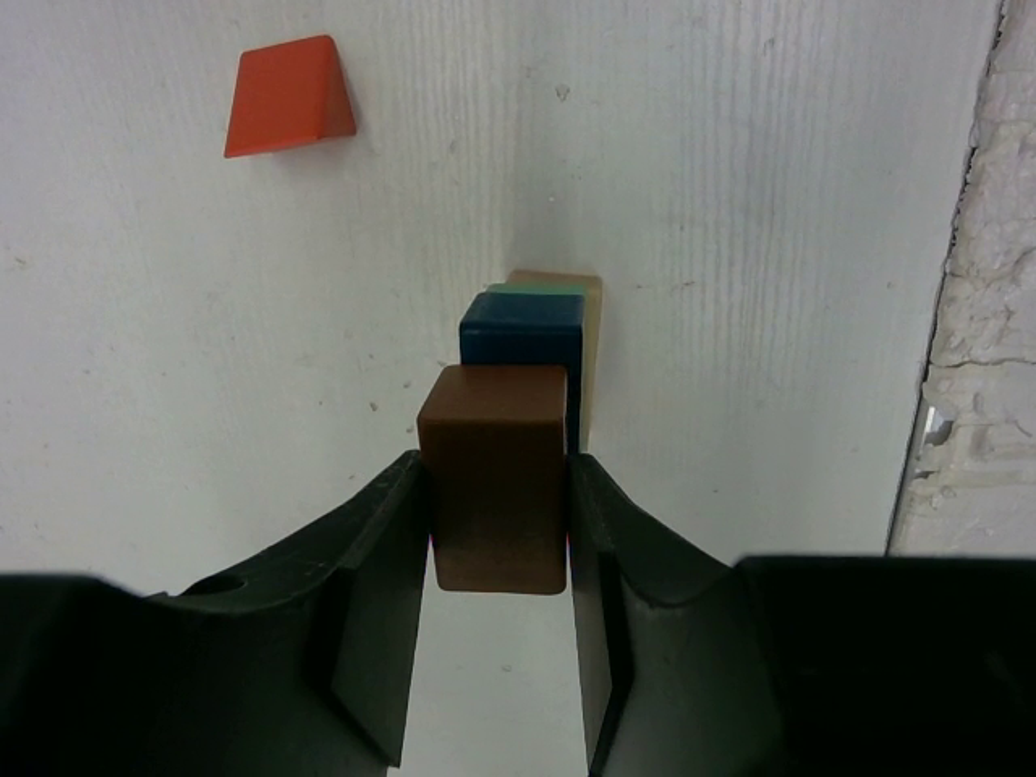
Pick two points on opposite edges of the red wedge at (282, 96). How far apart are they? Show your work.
True size: about 3.3 cm
Edges: (232, 107), (347, 83)
Size in the image = sqrt((347 - 232)^2 + (107 - 83)^2) = 117 px
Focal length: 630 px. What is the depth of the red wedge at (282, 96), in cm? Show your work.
Distance from the camera = focal length * true size / size in the image = 630 * 3.3 / 117 = 17.8 cm
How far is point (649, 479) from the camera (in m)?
0.228
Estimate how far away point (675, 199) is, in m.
0.188
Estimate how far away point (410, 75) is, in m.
0.182
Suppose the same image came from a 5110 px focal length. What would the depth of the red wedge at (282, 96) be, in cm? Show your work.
Distance from the camera = focal length * true size / size in the image = 5110 * 3.3 / 117 = 144.1 cm
